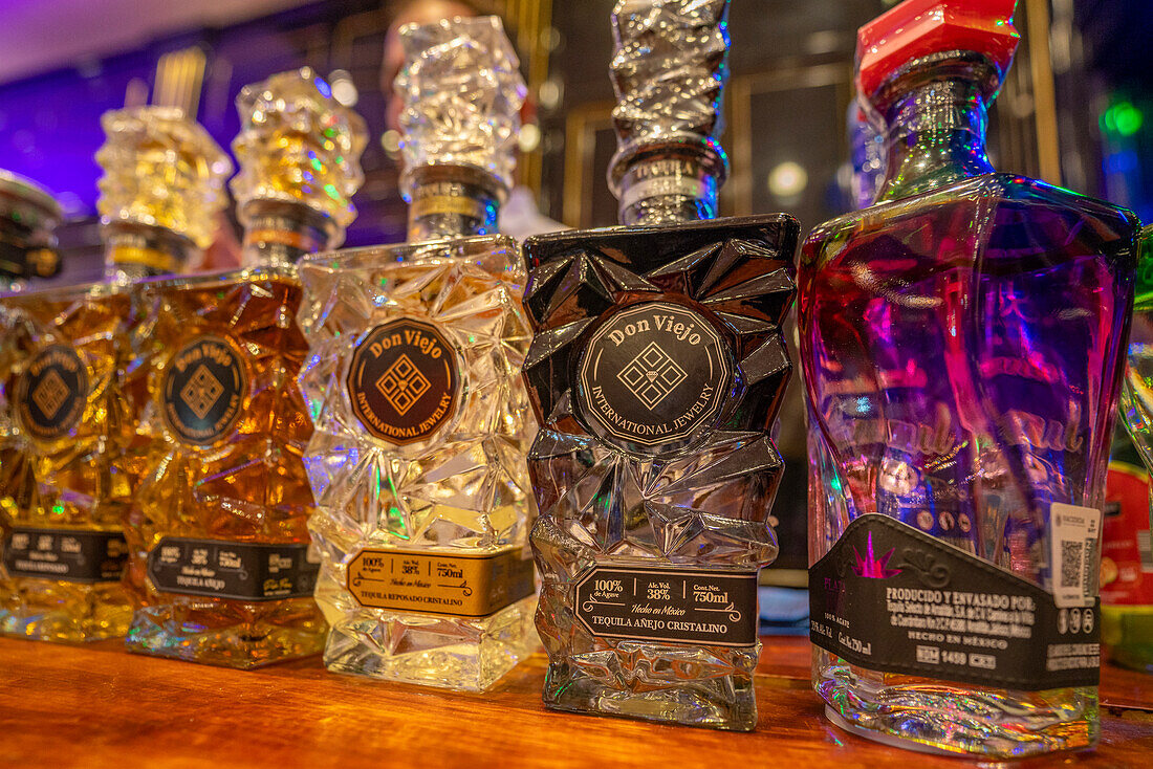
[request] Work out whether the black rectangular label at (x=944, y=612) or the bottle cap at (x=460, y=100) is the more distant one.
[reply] The bottle cap.
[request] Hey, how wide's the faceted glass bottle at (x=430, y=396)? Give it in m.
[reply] 0.08 metres.
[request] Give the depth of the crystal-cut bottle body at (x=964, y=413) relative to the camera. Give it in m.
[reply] 0.22 metres.
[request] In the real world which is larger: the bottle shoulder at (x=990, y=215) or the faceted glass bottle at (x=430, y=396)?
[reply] The faceted glass bottle.
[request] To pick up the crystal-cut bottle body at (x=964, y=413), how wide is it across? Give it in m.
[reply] 0.09 metres.
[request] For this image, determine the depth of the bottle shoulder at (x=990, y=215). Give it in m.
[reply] 0.22 metres.
